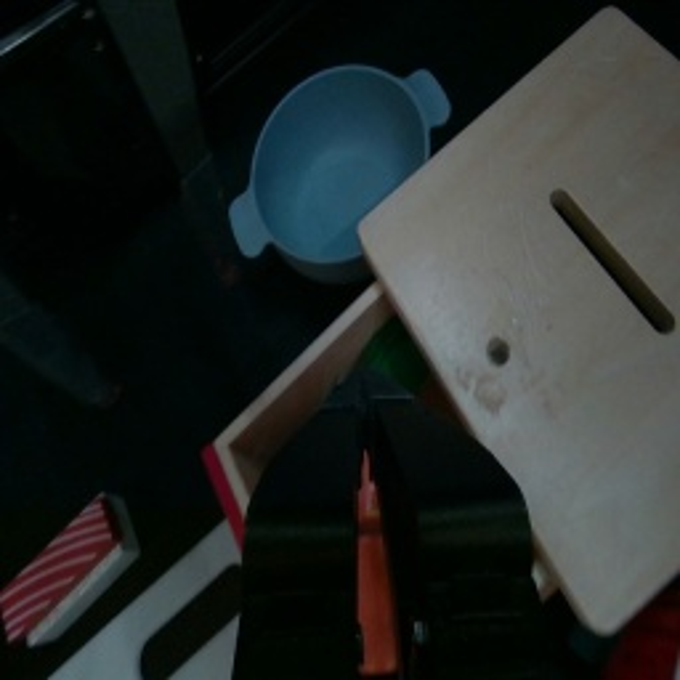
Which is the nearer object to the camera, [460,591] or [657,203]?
[460,591]

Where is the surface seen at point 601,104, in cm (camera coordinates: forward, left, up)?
(18.5, -11.6, 7.8)

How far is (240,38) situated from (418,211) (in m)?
0.273

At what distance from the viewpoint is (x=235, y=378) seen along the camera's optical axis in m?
0.304

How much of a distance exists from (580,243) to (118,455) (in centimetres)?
30.9

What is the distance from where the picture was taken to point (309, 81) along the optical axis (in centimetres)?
29.2

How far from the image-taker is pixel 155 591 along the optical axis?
27.2 centimetres

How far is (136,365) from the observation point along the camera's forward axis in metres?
0.323

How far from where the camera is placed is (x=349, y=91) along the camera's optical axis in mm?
300

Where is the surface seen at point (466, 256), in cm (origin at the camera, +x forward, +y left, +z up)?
(17.8, -5.3, 2.6)

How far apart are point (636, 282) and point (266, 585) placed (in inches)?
6.53

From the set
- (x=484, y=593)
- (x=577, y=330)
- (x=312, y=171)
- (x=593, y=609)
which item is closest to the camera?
(x=484, y=593)

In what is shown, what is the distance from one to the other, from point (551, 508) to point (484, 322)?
0.187 ft

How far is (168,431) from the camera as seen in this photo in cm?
30.2

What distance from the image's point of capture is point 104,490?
29.8 centimetres

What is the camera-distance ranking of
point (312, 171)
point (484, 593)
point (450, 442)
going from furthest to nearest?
1. point (312, 171)
2. point (450, 442)
3. point (484, 593)

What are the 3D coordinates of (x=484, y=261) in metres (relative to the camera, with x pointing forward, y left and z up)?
(0.176, -0.060, 0.024)

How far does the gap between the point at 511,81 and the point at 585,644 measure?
0.300 m

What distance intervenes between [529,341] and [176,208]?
0.984ft

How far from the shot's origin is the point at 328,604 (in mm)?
70

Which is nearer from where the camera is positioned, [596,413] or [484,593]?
[484,593]

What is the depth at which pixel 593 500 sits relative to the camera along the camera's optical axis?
14.4 cm

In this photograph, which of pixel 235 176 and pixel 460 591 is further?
pixel 235 176
